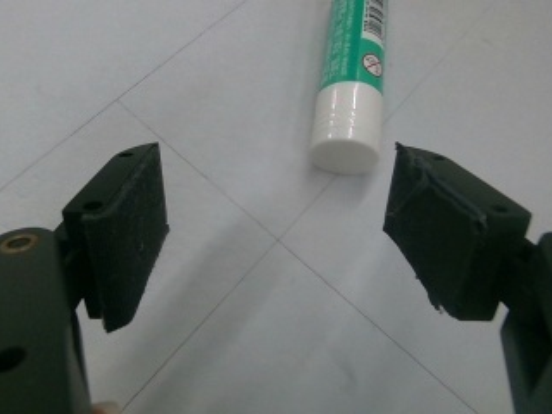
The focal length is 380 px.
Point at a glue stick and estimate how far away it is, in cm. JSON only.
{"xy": [347, 125], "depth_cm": 13.3}
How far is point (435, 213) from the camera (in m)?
0.087
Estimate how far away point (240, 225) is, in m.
0.143
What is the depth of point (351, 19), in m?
0.150
